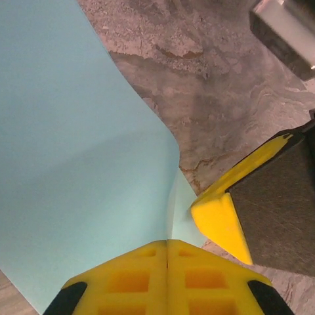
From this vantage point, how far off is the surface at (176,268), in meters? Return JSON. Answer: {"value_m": 0.07}
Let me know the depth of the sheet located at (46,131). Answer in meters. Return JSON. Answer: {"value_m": 0.12}
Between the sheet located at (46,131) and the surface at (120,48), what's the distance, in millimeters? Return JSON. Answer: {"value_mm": 64}
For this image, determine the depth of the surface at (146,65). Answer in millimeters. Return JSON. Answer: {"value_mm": 154}
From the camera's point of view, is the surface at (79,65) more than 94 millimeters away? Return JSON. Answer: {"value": true}
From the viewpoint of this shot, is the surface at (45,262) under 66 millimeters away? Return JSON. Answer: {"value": false}
